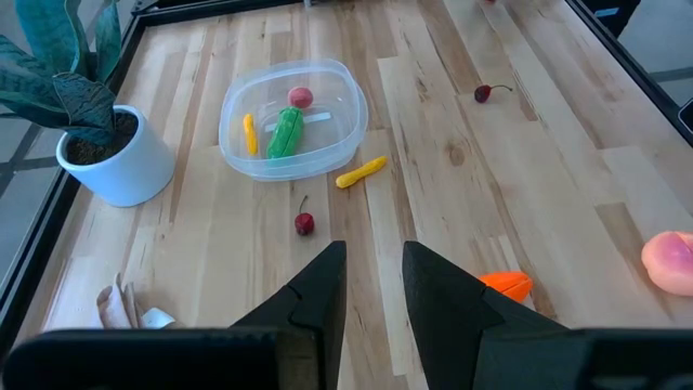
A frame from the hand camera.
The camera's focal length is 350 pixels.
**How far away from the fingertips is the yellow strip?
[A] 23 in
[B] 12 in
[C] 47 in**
B

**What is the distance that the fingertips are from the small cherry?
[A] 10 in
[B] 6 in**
A

